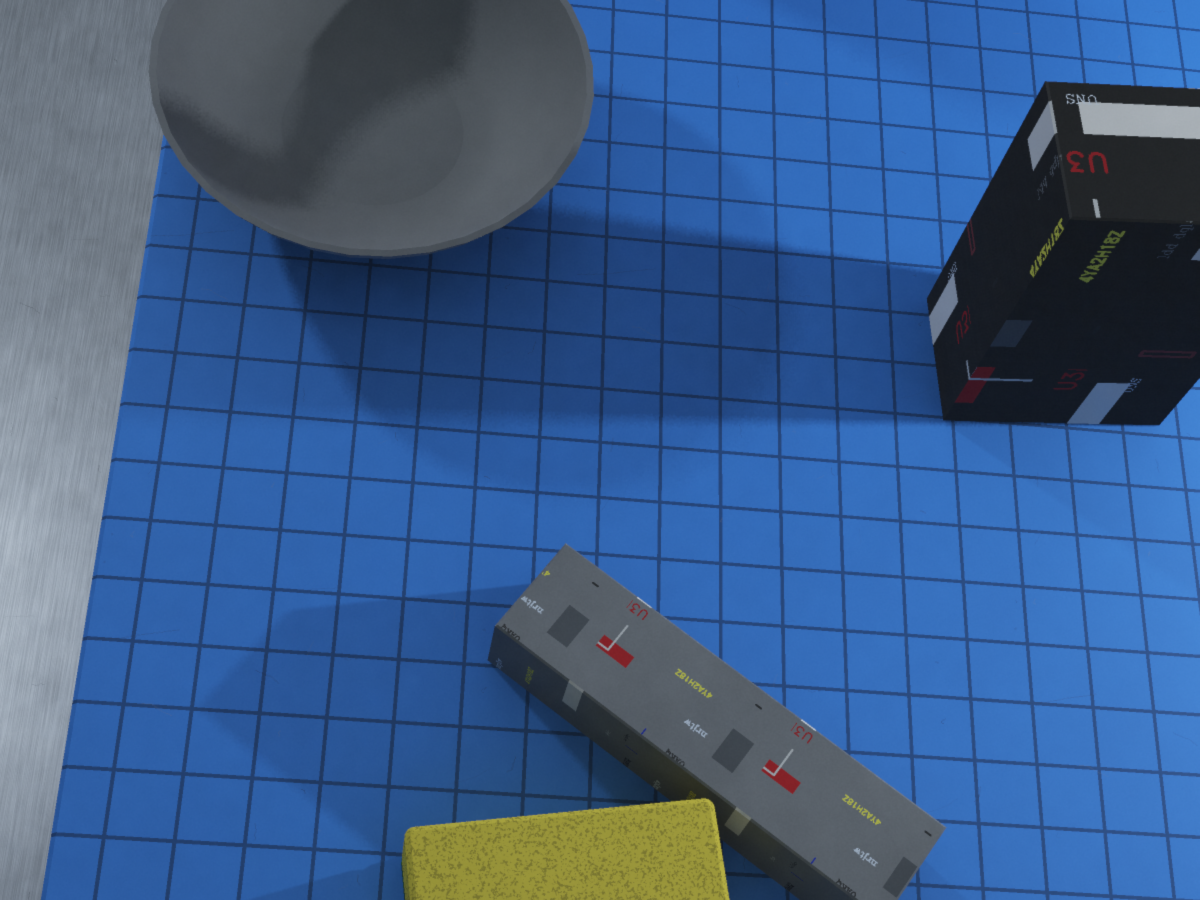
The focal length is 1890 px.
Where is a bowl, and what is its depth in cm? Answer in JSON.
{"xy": [373, 114], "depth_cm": 82.7}
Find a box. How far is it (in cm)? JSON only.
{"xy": [709, 737], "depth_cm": 68.3}
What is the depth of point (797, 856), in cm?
66.8
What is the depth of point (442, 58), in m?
0.844
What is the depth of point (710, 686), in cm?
69.2
